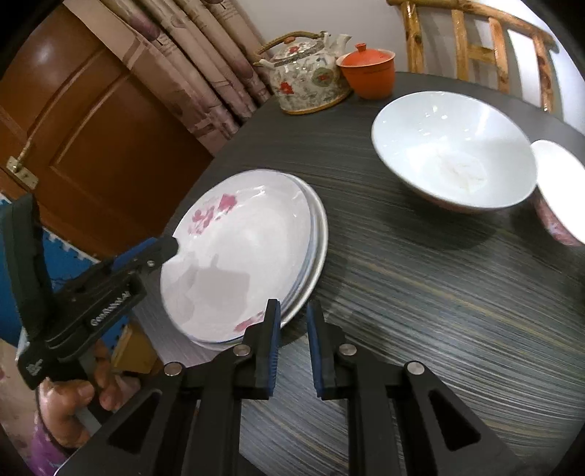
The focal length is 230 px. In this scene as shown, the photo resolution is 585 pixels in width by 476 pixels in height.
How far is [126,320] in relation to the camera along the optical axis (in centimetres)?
77.8

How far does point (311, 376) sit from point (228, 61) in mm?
847

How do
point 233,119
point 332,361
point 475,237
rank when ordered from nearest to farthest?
1. point 332,361
2. point 475,237
3. point 233,119

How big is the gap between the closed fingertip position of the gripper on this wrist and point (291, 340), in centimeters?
6.0

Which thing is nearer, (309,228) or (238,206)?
(309,228)

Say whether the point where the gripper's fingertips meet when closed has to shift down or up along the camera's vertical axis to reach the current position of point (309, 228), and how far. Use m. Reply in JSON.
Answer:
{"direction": "up", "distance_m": 0.051}

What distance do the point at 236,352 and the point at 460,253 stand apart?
0.574 feet

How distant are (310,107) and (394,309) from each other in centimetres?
30.9

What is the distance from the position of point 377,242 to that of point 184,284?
18.6 cm

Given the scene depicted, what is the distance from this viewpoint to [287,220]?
198 millimetres

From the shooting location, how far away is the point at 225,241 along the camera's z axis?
0.227 m

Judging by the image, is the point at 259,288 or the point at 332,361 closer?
the point at 332,361

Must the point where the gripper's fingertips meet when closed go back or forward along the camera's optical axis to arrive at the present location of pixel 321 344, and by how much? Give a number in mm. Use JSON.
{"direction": "back", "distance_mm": 48}

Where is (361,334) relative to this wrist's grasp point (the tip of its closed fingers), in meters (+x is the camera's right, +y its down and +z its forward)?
(0.051, 0.028, 0.026)

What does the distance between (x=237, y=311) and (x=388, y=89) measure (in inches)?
13.61

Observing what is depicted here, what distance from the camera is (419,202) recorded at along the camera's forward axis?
0.179 meters

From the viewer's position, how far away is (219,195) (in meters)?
0.232

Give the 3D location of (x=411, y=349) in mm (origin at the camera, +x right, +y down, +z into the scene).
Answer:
(86, 72, 134)

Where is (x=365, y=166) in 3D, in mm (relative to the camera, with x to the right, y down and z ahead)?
(79, -89, 223)

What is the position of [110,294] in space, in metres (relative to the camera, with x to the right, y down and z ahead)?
(-0.106, 0.027, 0.099)

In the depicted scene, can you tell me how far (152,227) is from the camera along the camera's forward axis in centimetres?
78.9

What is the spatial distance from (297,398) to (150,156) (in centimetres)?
86.9

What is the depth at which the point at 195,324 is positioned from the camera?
17.7cm

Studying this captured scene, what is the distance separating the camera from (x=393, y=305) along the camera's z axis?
0.506 ft

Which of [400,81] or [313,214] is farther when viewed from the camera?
[400,81]

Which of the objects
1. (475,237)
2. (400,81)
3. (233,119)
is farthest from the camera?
(233,119)

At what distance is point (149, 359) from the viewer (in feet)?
2.775
